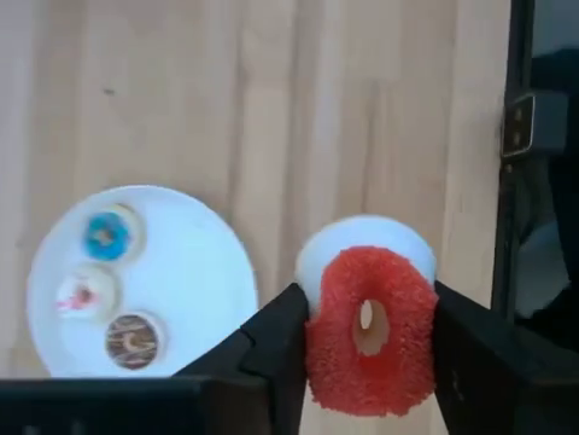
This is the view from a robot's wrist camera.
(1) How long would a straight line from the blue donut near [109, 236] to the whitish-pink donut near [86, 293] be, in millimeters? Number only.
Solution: 53
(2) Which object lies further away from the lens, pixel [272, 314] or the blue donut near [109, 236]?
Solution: blue donut near [109, 236]
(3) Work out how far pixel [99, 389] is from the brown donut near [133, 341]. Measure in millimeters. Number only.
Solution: 344
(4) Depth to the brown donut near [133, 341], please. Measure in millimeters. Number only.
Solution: 347
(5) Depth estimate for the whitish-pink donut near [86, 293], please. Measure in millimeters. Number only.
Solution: 352
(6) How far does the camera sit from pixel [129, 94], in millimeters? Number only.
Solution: 351
